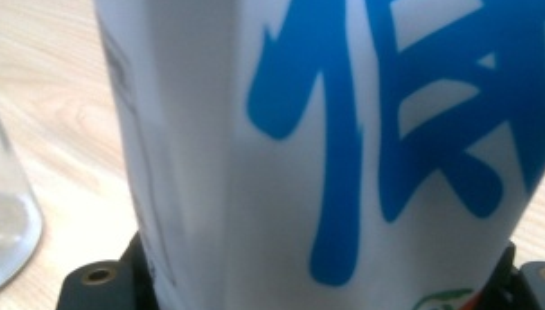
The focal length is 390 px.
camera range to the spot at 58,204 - 20 centimeters
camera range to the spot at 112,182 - 21 centimeters
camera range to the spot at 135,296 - 7 centimeters
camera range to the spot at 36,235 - 17 centimeters
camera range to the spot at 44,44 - 34 centimeters
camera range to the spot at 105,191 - 20 centimeters
